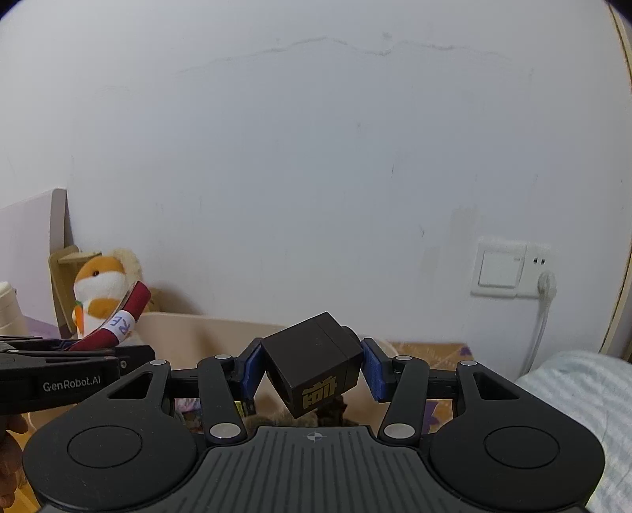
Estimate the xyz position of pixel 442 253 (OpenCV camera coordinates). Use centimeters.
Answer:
(18.6, -3.3, 40.2)

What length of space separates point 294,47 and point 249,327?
0.380m

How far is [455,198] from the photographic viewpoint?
1.219ft

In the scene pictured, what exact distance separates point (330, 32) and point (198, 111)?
9.02 inches

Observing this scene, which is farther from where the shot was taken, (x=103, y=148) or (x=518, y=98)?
(x=103, y=148)

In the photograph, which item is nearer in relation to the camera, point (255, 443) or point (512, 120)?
point (255, 443)

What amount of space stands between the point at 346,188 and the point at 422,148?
0.394 feet

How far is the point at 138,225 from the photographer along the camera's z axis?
0.457 metres

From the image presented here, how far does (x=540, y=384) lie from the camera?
0.309 metres

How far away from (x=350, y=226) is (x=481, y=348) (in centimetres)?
31.2

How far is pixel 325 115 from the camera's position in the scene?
35.8cm

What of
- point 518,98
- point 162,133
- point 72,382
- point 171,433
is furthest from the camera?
point 162,133

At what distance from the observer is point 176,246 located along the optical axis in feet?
1.509

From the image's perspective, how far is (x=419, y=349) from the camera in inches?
17.27

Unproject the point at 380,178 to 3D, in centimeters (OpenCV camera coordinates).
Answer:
(9.0, -13.4, 37.9)

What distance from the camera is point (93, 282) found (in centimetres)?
32.9

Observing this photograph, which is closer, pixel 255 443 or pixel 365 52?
pixel 255 443

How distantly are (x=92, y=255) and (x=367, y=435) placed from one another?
0.570 m

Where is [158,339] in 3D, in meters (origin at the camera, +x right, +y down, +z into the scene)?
(-0.184, 0.075, 0.308)

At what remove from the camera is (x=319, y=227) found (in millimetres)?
416

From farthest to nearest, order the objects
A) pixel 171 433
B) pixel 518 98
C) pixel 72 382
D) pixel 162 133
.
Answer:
pixel 162 133
pixel 518 98
pixel 72 382
pixel 171 433

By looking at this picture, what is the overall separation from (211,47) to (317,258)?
379 millimetres

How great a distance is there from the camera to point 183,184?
1.376ft
